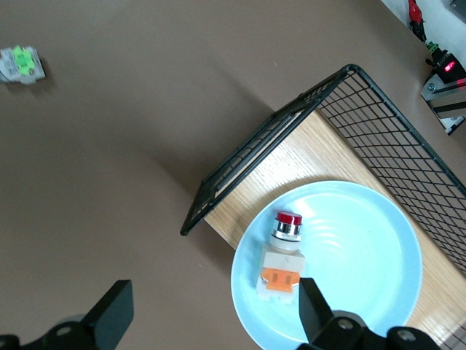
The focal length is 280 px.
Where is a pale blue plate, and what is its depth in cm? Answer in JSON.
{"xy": [360, 246], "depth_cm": 28.0}
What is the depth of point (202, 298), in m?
0.447
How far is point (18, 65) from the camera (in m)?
0.369
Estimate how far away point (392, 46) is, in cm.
42.1
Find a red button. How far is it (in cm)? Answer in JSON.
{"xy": [288, 218], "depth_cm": 25.0}
